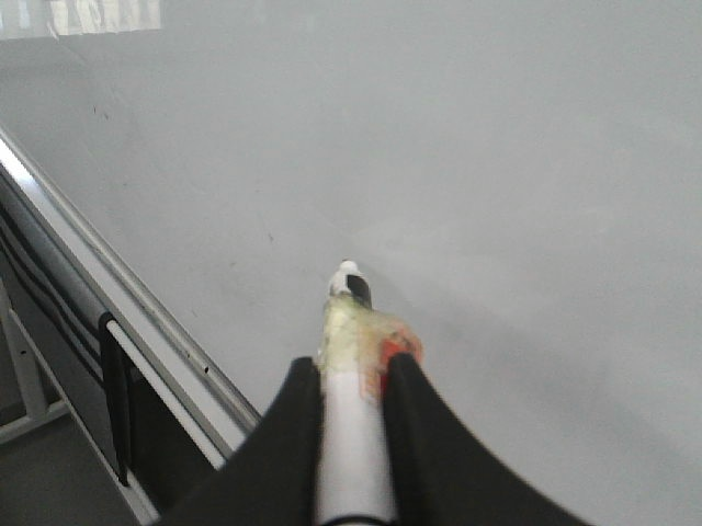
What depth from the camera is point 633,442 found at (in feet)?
0.520

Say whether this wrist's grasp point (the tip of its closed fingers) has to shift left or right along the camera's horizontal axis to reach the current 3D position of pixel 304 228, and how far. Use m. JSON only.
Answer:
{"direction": "left", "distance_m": 0.024}

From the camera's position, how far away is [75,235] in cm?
52.9

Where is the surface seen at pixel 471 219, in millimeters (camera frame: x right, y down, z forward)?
(38, -10, 175)

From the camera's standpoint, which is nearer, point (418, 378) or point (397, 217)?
point (418, 378)

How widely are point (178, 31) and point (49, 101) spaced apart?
0.234 metres

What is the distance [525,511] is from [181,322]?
1.129 ft

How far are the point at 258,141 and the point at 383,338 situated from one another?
0.466ft

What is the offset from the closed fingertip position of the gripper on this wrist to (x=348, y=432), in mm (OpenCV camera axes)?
(-2, 1, -20)

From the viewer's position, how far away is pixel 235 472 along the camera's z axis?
72 millimetres

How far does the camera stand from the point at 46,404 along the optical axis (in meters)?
1.200

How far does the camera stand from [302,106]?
21.7 centimetres

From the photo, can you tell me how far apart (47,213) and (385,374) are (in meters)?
0.556

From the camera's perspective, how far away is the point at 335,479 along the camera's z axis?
0.089 metres

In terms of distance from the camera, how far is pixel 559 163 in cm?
14.9

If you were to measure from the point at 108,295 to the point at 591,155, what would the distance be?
43.7 centimetres

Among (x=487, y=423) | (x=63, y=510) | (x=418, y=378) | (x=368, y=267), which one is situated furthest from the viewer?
(x=63, y=510)

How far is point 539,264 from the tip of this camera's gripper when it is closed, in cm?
7.6

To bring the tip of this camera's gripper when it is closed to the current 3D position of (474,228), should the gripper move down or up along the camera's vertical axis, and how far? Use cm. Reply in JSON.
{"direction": "up", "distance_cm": 3.9}

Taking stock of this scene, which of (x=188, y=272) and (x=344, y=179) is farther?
(x=188, y=272)

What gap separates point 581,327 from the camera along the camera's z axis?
15.9cm

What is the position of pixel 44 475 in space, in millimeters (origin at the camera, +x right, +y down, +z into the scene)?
(-673, 484, 1172)

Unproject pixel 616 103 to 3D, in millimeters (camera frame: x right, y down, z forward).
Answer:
(65, -37, 134)

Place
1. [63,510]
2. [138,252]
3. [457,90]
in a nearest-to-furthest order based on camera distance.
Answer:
[457,90]
[138,252]
[63,510]

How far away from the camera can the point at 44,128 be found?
0.471 m

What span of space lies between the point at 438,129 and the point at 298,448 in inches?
4.81

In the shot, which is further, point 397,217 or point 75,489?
point 75,489
